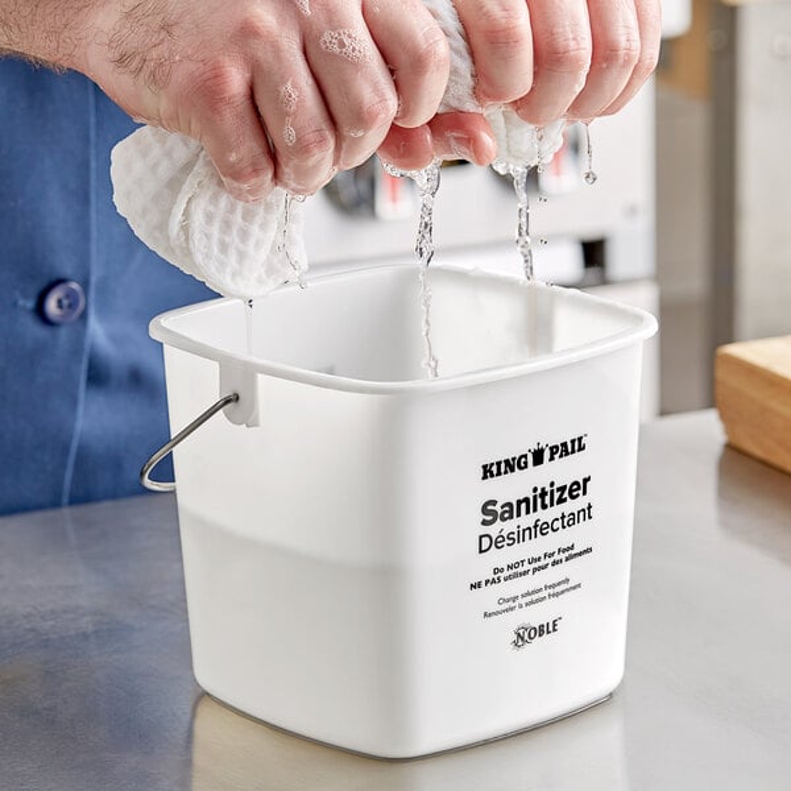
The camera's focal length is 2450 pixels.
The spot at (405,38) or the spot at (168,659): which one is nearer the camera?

That's the spot at (405,38).

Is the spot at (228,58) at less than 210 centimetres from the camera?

yep

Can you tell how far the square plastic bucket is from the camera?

99.0 centimetres, roughly.

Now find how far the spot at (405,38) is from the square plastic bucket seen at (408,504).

Roughly 18.7 centimetres.

